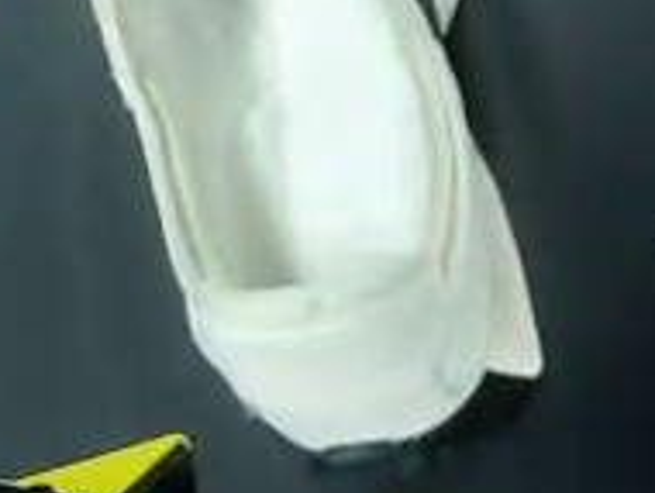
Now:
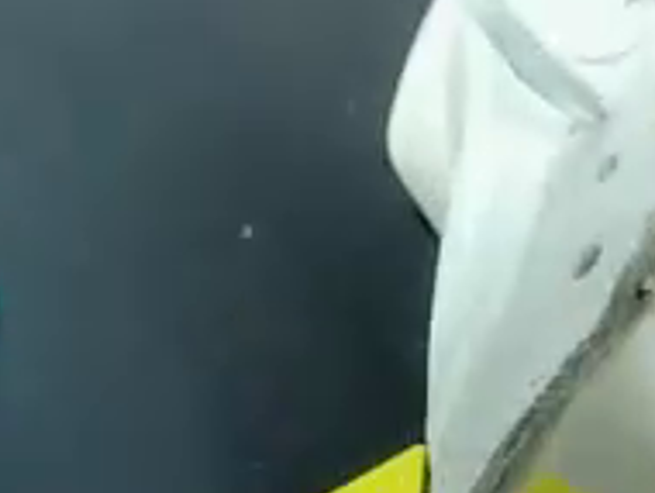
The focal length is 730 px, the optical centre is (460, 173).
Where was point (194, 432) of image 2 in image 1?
[52, 105]
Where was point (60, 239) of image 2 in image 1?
out of view
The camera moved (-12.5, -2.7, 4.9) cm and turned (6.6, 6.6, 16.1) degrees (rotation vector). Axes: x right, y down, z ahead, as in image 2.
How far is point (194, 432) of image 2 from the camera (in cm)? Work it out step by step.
In image 1: (52, 105)
Lens distortion: too large to triangulate
Estimated depth ≈ 21.6 cm
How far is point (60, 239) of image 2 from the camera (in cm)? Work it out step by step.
In image 1: out of view, so can't triangulate
Estimated depth ≈ 25.1 cm
